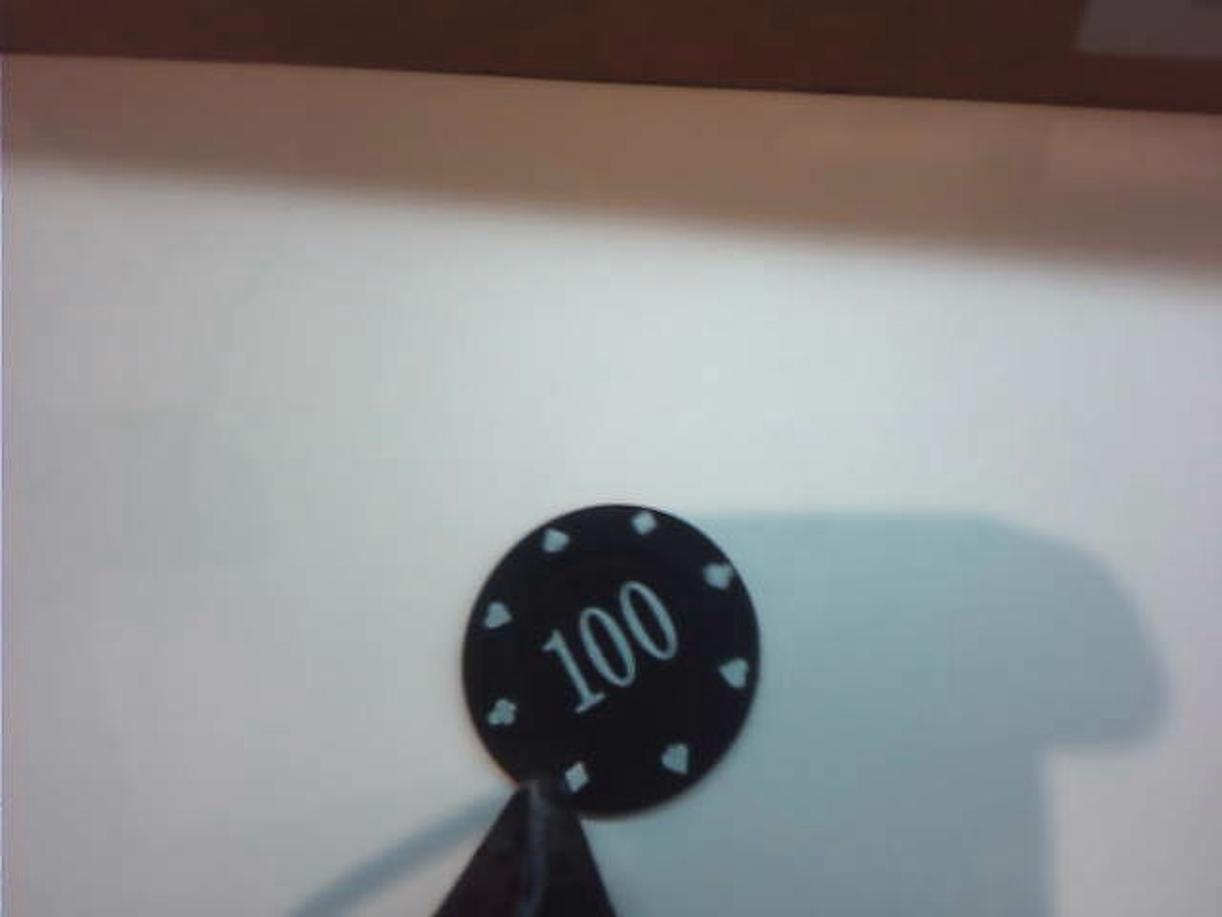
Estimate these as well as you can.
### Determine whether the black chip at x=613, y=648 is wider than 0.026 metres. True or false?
true

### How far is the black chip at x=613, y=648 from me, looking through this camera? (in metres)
0.112 metres

